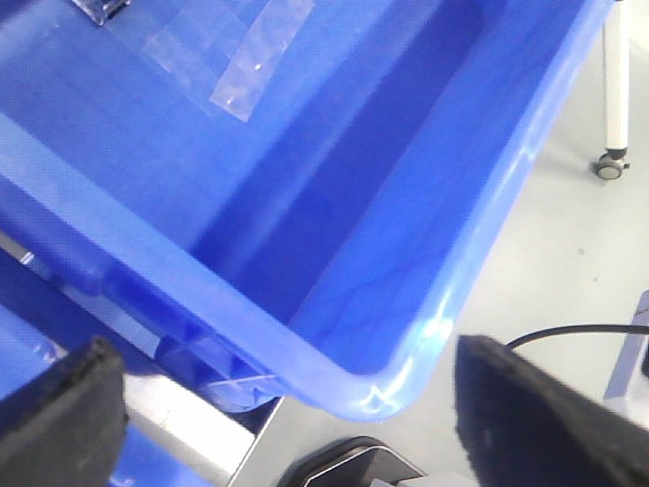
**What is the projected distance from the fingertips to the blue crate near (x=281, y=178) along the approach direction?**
~282 mm

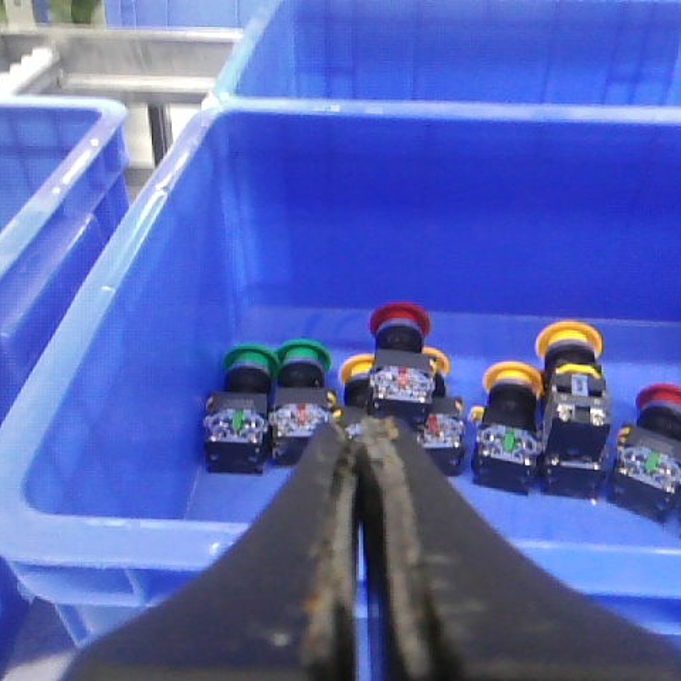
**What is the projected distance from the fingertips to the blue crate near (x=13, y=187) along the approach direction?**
~367 mm

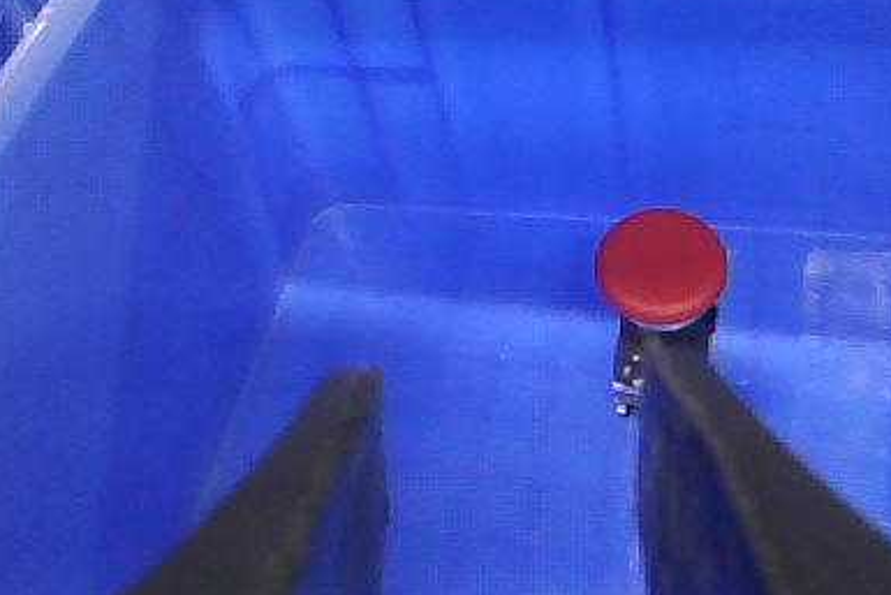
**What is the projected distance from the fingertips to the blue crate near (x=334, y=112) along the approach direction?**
~284 mm

